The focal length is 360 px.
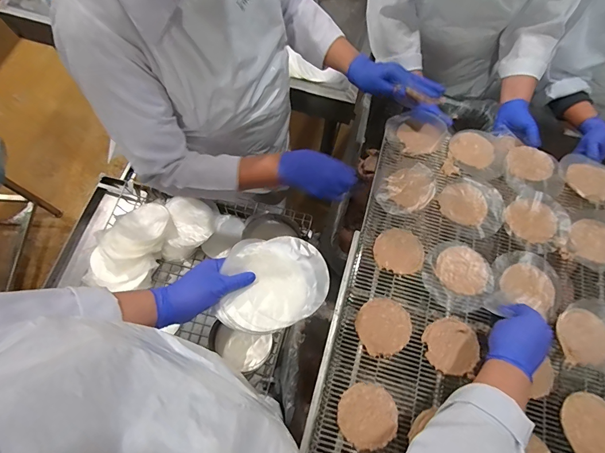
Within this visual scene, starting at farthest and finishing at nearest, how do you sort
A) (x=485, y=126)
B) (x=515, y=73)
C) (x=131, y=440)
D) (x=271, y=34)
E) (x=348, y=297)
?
(x=485, y=126) → (x=515, y=73) → (x=271, y=34) → (x=348, y=297) → (x=131, y=440)

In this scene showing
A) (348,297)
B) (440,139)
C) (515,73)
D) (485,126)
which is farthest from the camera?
(485,126)

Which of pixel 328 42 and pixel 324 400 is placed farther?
pixel 328 42

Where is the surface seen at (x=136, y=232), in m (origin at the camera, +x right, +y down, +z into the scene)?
(-0.415, 0.015, 0.907)

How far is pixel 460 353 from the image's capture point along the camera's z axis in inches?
22.88

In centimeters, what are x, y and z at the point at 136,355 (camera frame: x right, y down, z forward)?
(-10.2, 8.0, 22.4)

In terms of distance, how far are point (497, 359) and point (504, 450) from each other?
112mm

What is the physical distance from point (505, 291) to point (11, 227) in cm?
208.2

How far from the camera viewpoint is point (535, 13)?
2.708ft

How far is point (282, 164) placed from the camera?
0.656 metres

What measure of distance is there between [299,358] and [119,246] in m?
0.515

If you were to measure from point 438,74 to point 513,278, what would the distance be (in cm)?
63.7

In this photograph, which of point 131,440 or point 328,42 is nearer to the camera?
point 131,440

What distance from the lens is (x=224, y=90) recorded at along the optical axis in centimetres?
61.5

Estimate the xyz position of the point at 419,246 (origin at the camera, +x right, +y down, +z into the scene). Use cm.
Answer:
(21.1, 3.7, 65.1)

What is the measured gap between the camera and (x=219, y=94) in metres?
0.614

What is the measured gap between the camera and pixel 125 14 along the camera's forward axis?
49.1 centimetres

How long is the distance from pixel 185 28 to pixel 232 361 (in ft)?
2.147

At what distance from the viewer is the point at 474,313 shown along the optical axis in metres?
0.616

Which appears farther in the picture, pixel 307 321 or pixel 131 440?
pixel 307 321

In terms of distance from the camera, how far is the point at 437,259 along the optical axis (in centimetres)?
64.3

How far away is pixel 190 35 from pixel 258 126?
0.246m

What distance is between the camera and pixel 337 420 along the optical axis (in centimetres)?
53.2
